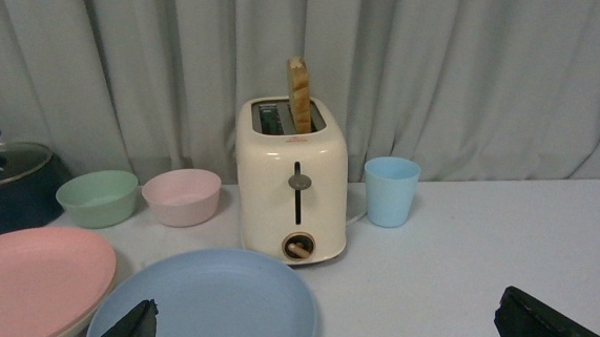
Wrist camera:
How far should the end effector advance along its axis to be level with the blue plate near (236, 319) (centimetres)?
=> 24.9
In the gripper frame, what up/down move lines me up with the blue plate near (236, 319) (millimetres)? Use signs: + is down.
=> 254
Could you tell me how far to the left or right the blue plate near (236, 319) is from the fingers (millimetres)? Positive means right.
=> -50
